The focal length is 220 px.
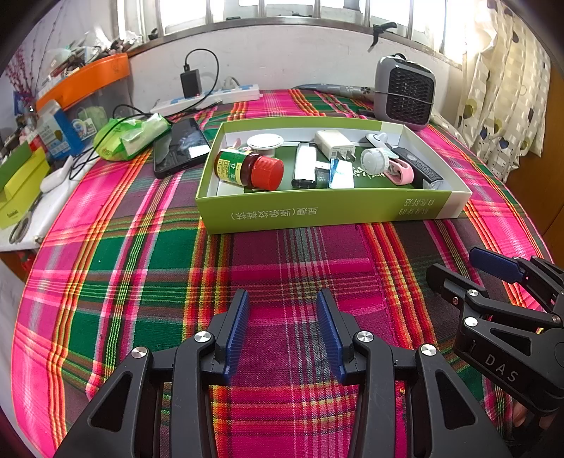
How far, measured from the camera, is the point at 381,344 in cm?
7.0

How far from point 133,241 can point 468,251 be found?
300mm

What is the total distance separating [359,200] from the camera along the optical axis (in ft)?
0.466

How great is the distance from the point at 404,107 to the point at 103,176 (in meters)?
0.492

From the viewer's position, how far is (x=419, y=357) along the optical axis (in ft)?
0.198

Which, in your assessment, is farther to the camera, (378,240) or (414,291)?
(378,240)

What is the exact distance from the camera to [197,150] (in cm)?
23.0

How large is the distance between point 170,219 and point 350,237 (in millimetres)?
149

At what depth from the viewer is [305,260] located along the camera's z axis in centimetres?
14.4

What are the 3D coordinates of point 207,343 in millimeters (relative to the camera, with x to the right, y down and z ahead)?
(-28, 40, 73)

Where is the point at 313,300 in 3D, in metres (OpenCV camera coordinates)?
(0.019, 0.037, 0.126)

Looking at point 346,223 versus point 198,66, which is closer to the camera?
point 346,223

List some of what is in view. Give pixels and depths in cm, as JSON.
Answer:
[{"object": "red-capped bottle", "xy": [250, 169], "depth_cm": 16.6}, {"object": "phone", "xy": [181, 148], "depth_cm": 23.8}, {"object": "plaid bedspread", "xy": [148, 267], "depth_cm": 14.1}]

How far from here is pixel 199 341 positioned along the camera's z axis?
0.074m

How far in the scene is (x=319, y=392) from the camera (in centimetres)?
9.2

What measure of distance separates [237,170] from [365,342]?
152 mm

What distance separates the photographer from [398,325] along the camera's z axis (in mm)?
113

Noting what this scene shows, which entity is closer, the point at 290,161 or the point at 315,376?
the point at 315,376
